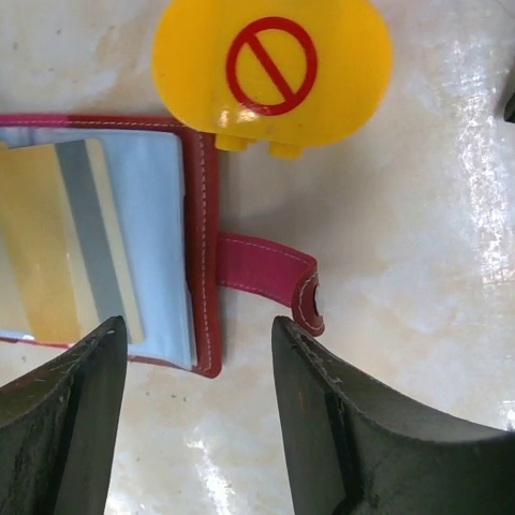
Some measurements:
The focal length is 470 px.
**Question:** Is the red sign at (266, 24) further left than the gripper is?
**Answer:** Nope.

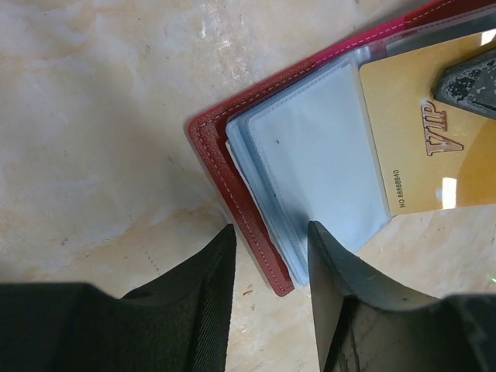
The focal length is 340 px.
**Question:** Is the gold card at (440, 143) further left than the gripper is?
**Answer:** Nope.

